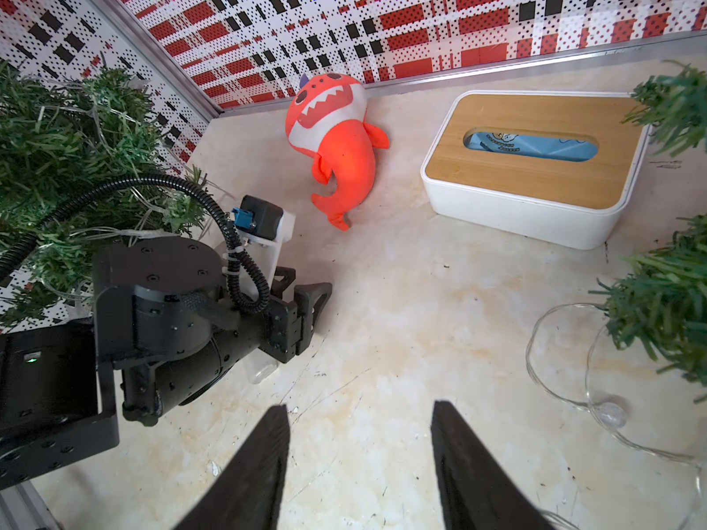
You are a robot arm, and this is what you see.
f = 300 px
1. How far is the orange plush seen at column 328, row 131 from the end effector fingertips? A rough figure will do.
approximately 37 cm
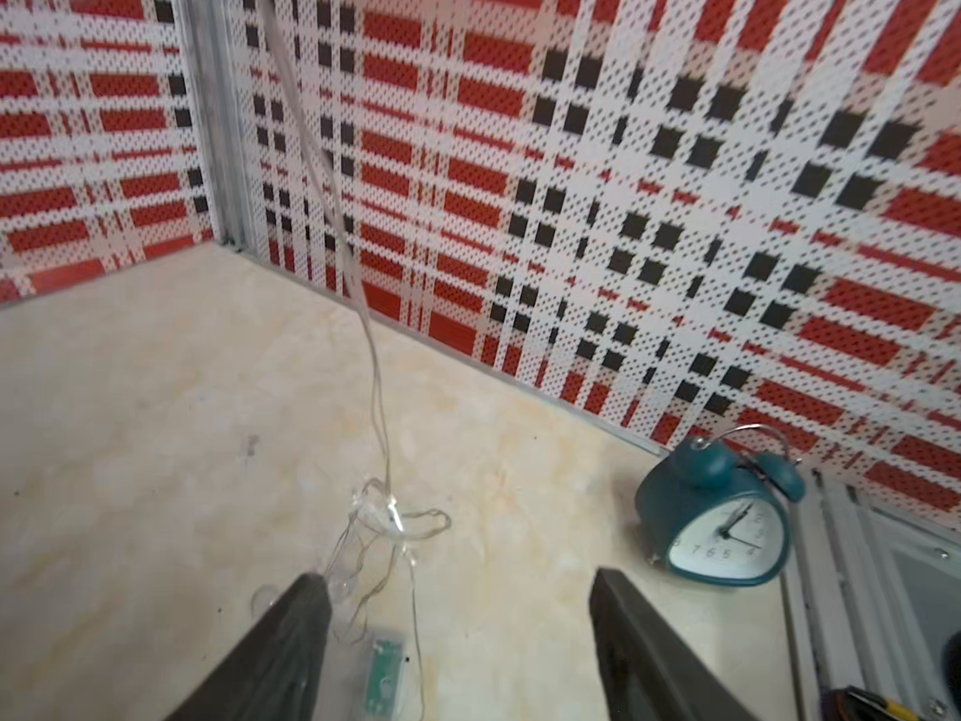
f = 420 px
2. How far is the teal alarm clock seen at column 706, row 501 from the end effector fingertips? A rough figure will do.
approximately 24 cm
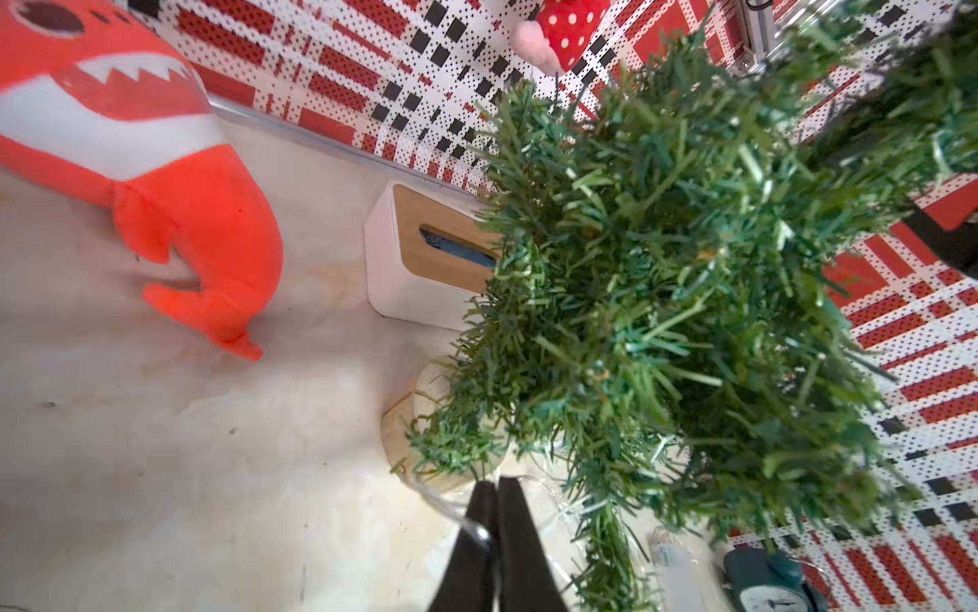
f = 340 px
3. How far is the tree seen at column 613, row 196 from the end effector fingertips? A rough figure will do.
approximately 9 cm
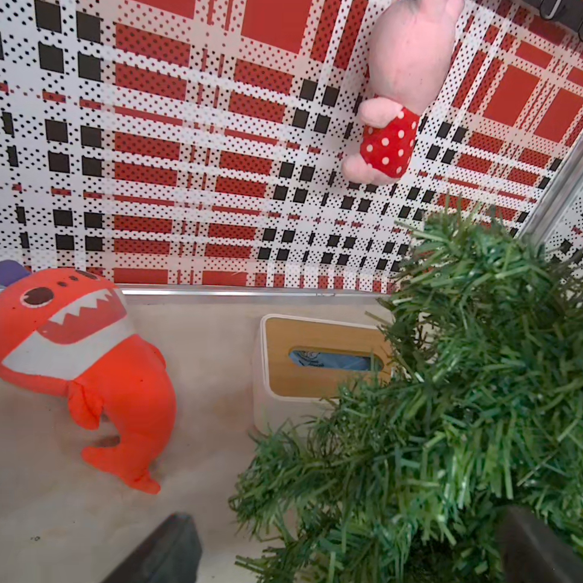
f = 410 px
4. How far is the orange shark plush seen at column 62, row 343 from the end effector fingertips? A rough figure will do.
approximately 35 cm
